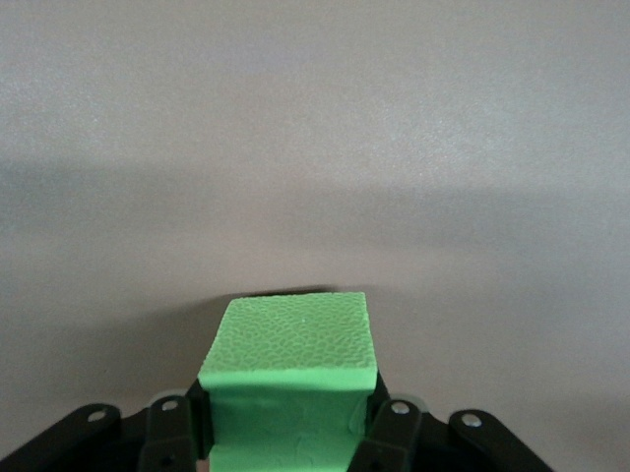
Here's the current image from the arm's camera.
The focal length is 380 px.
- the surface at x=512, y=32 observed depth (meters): 0.182
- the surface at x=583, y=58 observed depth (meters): 0.191
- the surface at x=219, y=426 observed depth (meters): 0.124
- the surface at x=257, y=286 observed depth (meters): 0.184
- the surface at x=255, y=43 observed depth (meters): 0.163
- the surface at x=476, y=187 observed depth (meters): 0.194
